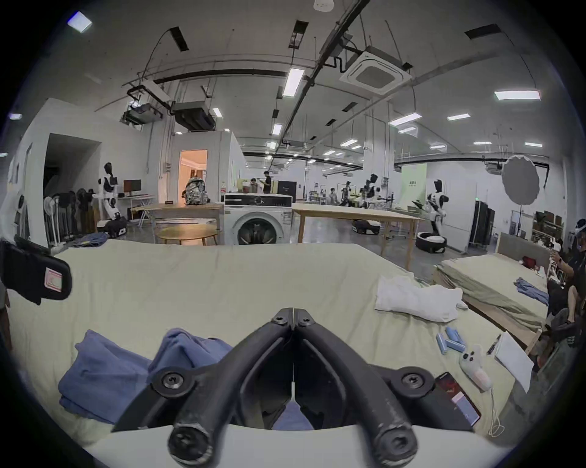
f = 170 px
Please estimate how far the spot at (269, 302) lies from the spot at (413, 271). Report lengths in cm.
255.4 cm
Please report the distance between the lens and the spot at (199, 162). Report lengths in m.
6.062 m
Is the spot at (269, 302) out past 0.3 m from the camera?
yes
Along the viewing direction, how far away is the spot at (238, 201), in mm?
1389 mm
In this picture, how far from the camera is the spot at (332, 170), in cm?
742.9 cm
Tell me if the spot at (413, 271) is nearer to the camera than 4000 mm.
yes
